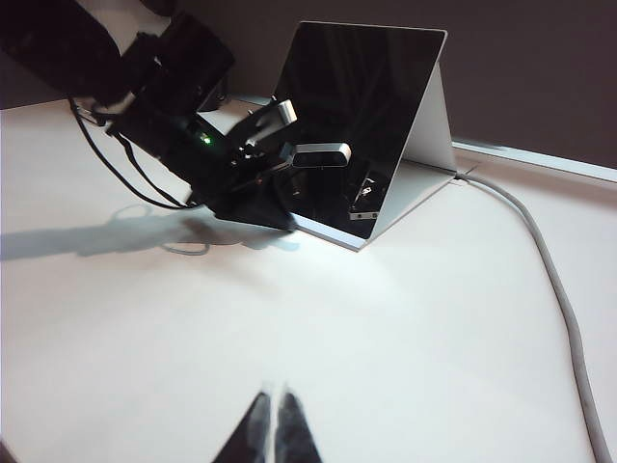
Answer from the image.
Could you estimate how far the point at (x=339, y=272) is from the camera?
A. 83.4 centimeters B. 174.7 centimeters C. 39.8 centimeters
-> C
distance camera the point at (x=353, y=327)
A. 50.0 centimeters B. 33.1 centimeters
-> B
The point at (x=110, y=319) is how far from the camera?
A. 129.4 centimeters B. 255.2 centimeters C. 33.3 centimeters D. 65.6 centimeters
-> C
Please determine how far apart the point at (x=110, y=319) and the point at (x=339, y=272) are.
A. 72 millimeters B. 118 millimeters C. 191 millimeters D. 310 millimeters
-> C
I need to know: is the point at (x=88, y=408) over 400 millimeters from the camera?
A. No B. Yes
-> A
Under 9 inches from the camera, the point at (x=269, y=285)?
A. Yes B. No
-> B
